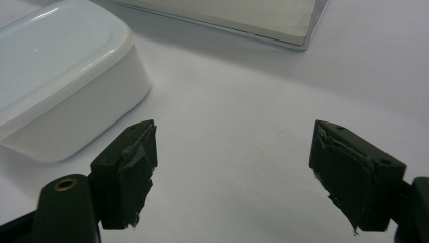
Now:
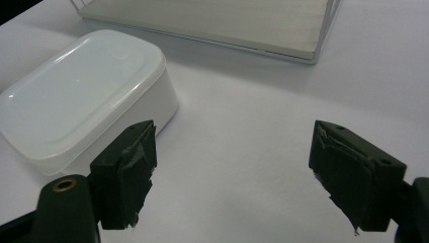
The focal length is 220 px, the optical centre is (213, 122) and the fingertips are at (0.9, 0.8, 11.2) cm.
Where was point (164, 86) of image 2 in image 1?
[133, 64]
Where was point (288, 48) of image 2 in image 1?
[278, 32]
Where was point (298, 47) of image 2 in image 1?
[289, 31]
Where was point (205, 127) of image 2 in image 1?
[179, 111]
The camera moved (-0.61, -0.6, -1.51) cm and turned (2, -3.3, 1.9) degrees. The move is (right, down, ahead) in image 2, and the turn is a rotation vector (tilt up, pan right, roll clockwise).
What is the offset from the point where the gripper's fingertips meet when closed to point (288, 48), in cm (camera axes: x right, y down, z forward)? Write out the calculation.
Match in image 1: (278, 32)
Lens distortion: small
Without the rotation = (278, 32) rotated by (-2, 3.3, -1.9) degrees = (288, 37)
Disparity in y = 37 - 48 = -11 px
Pixels from centre = 37 - 122 = -85 px
Depth = (focal length × move down - pixels from centre × move ahead) / disparity = (220 × (-0.6) - (-85) × (-1.51)) / (-11) = (-132 - 128.35) / (-11) = -260.35 / (-11) = 23.7 cm
Right of the camera = (x - centre x) × depth / focal length = (288 - 213) × 23.7 / 220 = 8.1 cm
Down from the camera = (y - centre y) × depth / focal length = (48 - 122) × 23.7 / 220 = -8.0 cm
Offset = (right, down, depth) - fingertips = (8.1, -8.0, 23.7) - (0.9, 0.8, 11.2) = (7.2, -8.8, 12.5) cm
Would closing now pinch that exact spot? no
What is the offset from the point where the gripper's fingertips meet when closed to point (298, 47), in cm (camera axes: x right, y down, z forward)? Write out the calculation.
Match in image 1: (289, 31)
Lens distortion: small
Without the rotation = (289, 31) rotated by (-2, 3.3, -1.9) degrees = (299, 35)
Disparity in y = 35 - 47 = -12 px
Pixels from centre = 35 - 122 = -87 px
Depth = (focal length × move down - pixels from centre × move ahead) / disparity = (220 × (-0.6) - (-87) × (-1.51)) / (-12) = (-132 - 131.37) / (-12) = -263.37 / (-12) = 21.9 cm
Right of the camera = (x - centre x) × depth / focal length = (298 - 213) × 21.9 / 220 = 8.5 cm
Down from the camera = (y - centre y) × depth / focal length = (47 - 122) × 21.9 / 220 = -7.5 cm
Offset = (right, down, depth) - fingertips = (8.5, -7.5, 21.9) - (0.9, 0.8, 11.2) = (7.6, -8.3, 10.7) cm
Would closing now pinch that exact spot? no
